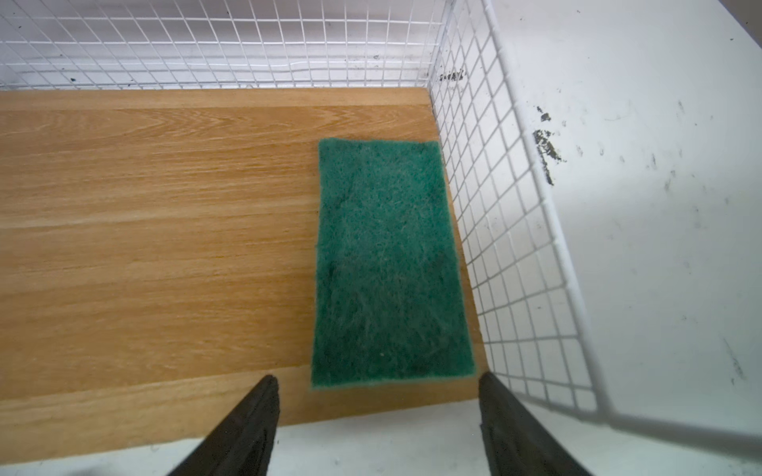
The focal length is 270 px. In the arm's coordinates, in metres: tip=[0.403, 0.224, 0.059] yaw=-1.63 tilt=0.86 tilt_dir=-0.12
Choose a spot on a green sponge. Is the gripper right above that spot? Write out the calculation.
Green sponge: pixel (390, 326)
Spot straight below the gripper: (374, 382)
Offset right in the image ≈ 0.007 m
Offset up in the image ≈ 0.020 m
Image right, in the arm's axes = (cos(yaw), sin(yaw)) = (cos(-1.63), sin(-1.63)) = (-0.059, -0.998)
Image up, in the arm's axes = (-sin(yaw), cos(yaw)) = (0.998, -0.059)
Move = offset right × image right + offset up × image up = 0.007 × (-0.059, -0.998) + 0.020 × (0.998, -0.059) = (0.020, -0.008) m
New position = tip + move = (0.403, 0.224) + (0.020, -0.008) = (0.423, 0.216) m
Length of the move = √(0.020² + (-0.008)²) = 0.022 m
Lined up (within 0.02 m)? 0.022 ≥ 0.02, so no
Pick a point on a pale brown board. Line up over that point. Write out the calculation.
Pale brown board: pixel (160, 190)
Spot straight below the gripper: (374, 382)
Offset right in the image ≈ -0.121 m
Offset up in the image ≈ 0.091 m
Image right, in the arm's axes = (cos(yaw), sin(yaw)) = (cos(-1.63), sin(-1.63)) = (-0.059, -0.998)
Image up, in the arm's axes = (-sin(yaw), cos(yaw)) = (0.998, -0.059)
Move = offset right × image right + offset up × image up = -0.121 × (-0.059, -0.998) + 0.091 × (0.998, -0.059) = (0.098, 0.115) m
New position = tip + move = (0.403, 0.224) + (0.098, 0.115) = (0.501, 0.339) m
Length of the move = √(0.098² + 0.115²) = 0.151 m
Lined up already (within 0.02 m)? 0.151 ≥ 0.02, so no
